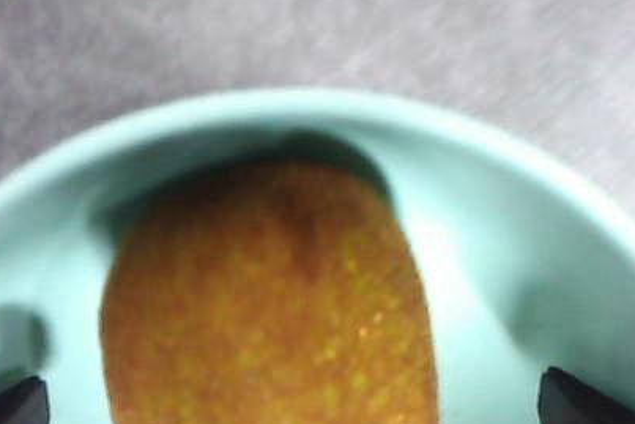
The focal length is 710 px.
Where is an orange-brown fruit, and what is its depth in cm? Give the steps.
Position in the image: (268, 361)
Opposite edges: (108, 392), (432, 344)
Apparent size = sqrt((432 - 108)^2 + (392 - 344)^2) = 328 px
Physical size ≈ 5.2 cm
Depth = focal length * physical size / apparent size = 710 * 5.2 / 328 = 11.3 cm
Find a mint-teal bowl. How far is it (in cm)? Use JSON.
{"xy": [569, 202], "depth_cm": 12.1}
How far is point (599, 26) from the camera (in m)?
0.139
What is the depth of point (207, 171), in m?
0.113
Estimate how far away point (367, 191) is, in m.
0.117
